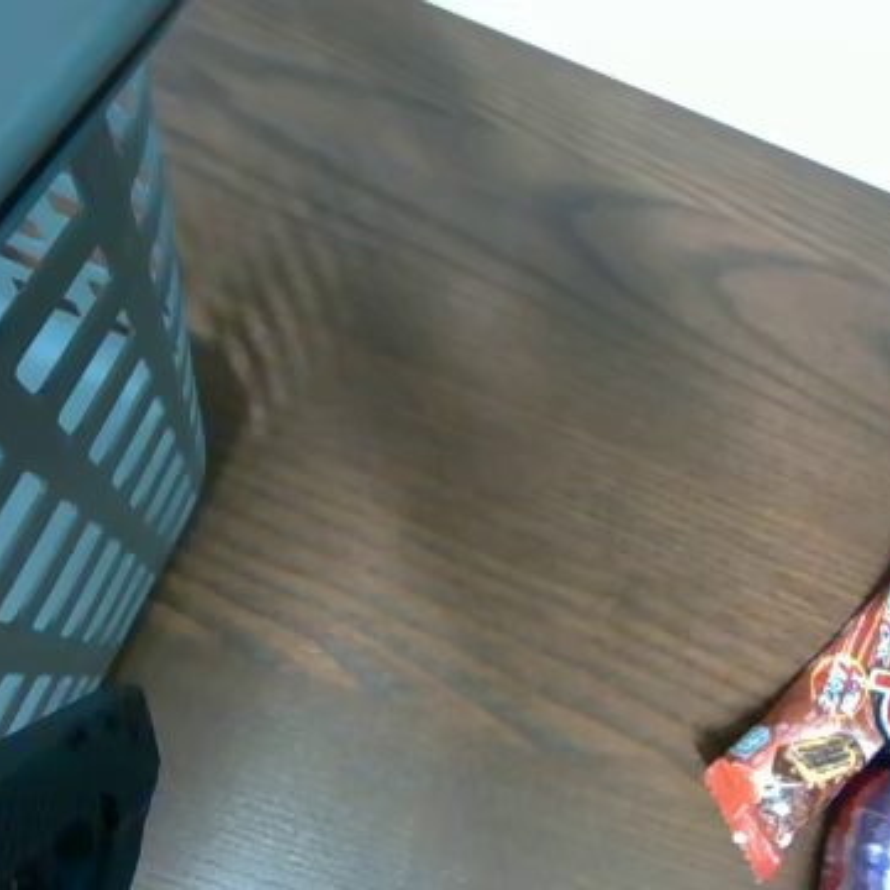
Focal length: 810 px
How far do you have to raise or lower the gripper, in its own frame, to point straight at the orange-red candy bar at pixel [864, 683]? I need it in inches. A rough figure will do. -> down by 7 inches
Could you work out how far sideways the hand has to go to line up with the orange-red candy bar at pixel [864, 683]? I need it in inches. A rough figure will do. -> right by 6 inches
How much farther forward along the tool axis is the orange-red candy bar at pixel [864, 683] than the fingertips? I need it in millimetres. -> 197 millimetres
